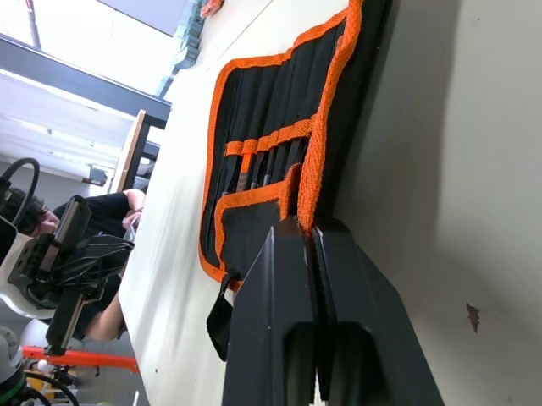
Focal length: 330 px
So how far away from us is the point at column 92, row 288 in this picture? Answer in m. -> 0.266 meters.
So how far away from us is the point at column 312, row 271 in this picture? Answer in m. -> 0.069 meters.
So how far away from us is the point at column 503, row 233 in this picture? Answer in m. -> 0.079 meters.
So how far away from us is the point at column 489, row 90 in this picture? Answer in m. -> 0.093 meters.
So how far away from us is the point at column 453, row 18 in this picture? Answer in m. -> 0.108 meters.
